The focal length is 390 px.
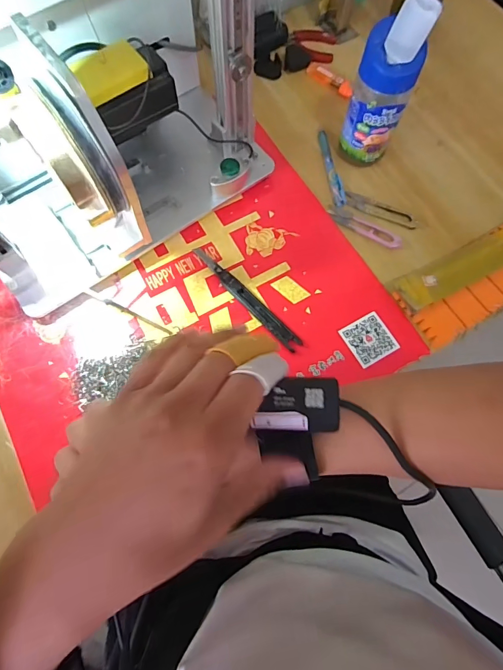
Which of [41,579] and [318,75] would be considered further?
[318,75]

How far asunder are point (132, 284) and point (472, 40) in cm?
64.0

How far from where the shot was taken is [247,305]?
44.7 centimetres

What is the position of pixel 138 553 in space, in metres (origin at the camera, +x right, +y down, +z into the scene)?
(-0.052, 0.100, 0.177)

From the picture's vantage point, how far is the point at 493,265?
45.9 cm

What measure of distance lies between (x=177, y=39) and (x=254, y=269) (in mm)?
291

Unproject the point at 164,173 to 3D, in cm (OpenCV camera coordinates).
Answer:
(-11.0, -20.5, 49.3)

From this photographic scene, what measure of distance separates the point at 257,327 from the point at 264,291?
48mm

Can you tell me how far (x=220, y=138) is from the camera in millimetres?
469

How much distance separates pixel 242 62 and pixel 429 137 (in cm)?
30.7

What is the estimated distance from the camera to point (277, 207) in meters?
0.50

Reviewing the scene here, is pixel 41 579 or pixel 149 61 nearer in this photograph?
pixel 41 579

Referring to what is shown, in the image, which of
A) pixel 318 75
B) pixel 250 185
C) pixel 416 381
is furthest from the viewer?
pixel 318 75

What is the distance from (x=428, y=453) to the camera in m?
0.24

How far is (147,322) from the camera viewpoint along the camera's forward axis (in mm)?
443

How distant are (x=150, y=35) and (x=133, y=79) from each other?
0.361 feet

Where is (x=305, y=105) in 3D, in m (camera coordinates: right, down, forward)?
(0.078, -0.331, 0.558)

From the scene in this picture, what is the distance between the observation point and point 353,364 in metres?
0.43

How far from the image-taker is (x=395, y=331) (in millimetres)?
445

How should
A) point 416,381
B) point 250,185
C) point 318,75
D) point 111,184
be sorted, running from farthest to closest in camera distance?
1. point 318,75
2. point 250,185
3. point 111,184
4. point 416,381

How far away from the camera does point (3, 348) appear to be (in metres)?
0.43

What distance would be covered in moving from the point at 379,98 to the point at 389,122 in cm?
3.5

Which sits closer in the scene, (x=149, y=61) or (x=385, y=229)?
(x=149, y=61)
